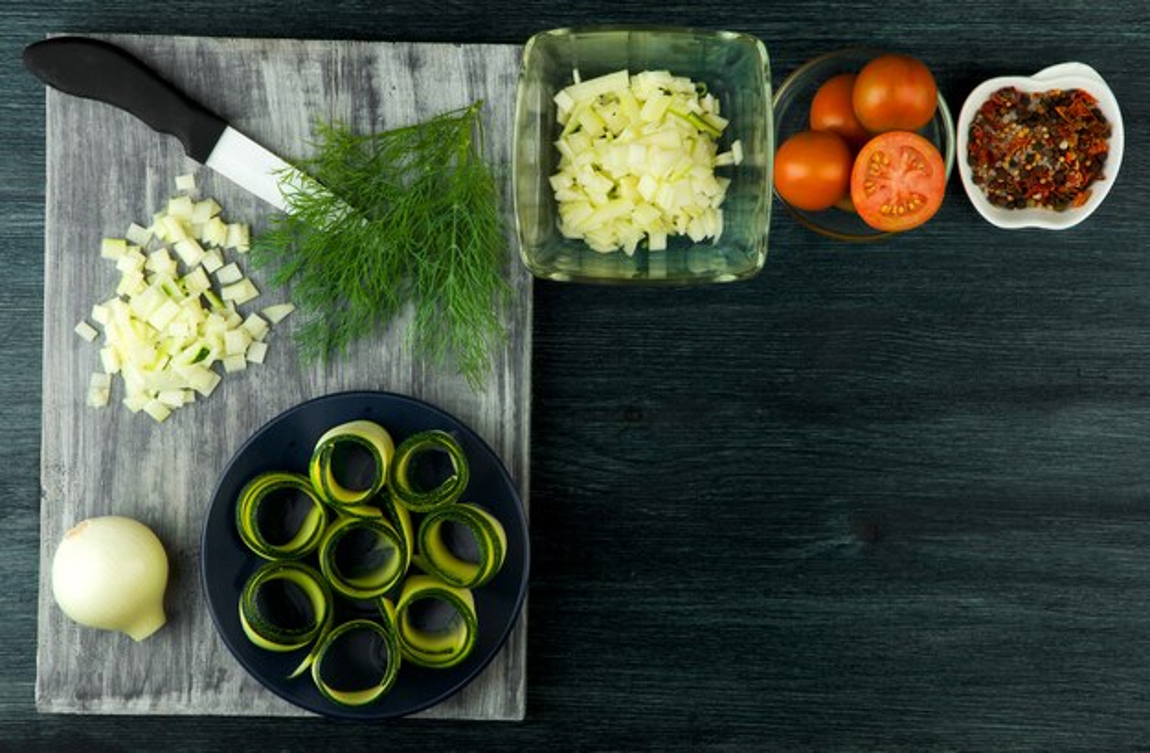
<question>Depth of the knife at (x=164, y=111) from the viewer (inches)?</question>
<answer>Close to 36.6 in.</answer>
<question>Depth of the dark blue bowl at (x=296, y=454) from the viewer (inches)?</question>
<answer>Close to 36.5 in.</answer>
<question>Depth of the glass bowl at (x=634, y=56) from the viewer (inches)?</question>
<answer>Close to 36.3 in.</answer>
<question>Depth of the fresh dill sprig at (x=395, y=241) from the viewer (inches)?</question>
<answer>Close to 36.6 in.</answer>
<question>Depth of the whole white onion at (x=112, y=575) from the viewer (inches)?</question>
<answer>Close to 35.9 in.</answer>
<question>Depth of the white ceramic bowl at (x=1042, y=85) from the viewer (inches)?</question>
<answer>Close to 37.7 in.</answer>
